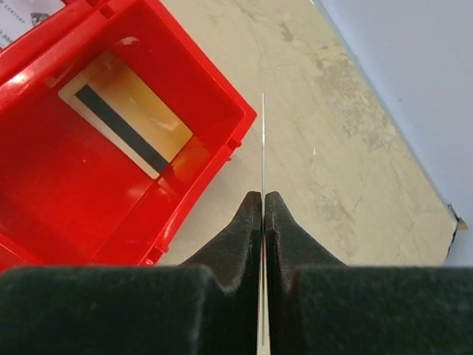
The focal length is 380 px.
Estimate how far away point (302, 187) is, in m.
0.403
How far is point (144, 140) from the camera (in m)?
0.298
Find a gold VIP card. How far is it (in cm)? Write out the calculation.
Location: (108, 94)
Endpoints: (82, 70), (175, 155)
Apparent size = √((175 - 82)² + (155 - 70)²) = 126 px
True size ≈ 9.3 cm
Distance from the camera = focal length × true size / apparent size = 380 × 9.3 / 126 = 28.0 cm
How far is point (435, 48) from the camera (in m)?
0.455
